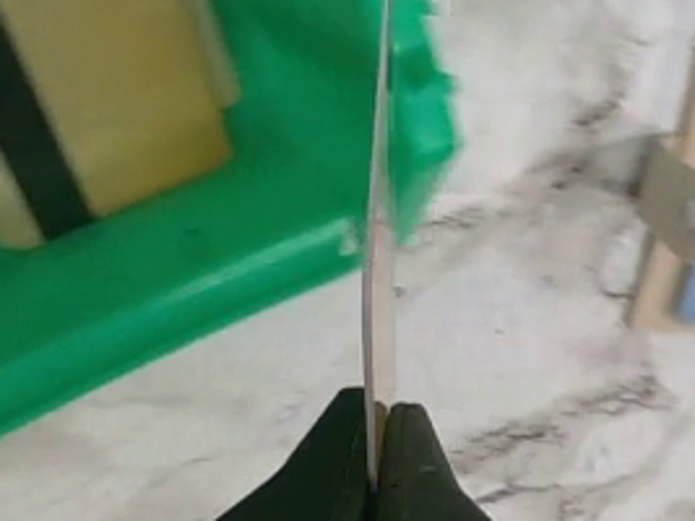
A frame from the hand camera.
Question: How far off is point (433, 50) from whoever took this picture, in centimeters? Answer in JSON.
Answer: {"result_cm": 17.2}

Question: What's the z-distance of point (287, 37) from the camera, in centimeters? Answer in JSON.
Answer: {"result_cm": 22.4}

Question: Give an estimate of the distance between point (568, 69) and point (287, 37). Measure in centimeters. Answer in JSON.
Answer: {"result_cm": 8.8}

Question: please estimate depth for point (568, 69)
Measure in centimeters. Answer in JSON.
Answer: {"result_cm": 27.4}

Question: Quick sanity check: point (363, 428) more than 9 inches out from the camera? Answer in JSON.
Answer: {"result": false}

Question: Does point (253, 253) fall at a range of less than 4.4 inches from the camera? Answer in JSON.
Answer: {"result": false}

